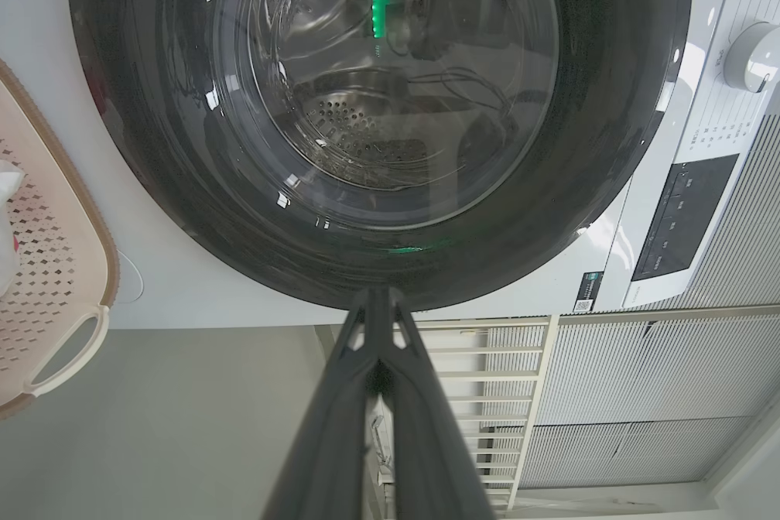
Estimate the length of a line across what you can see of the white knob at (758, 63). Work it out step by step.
Actual span ≈ 5.2 cm
Edge pixels: (751, 91), (769, 23)
Apparent span = √((769 − 751)² + (91 − 23)²) = 70 px
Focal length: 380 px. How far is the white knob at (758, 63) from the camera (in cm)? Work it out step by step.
Distance = focal length × actual span ÷ apparent span = 380 × 5.2 ÷ 70 = 28.2 cm
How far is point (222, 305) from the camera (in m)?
0.461
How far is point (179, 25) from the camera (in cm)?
30.5
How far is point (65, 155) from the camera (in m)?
0.366
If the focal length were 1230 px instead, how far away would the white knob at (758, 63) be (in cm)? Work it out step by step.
Distance = focal length × actual span ÷ apparent span = 1230 × 5.2 ÷ 70 = 91.4 cm
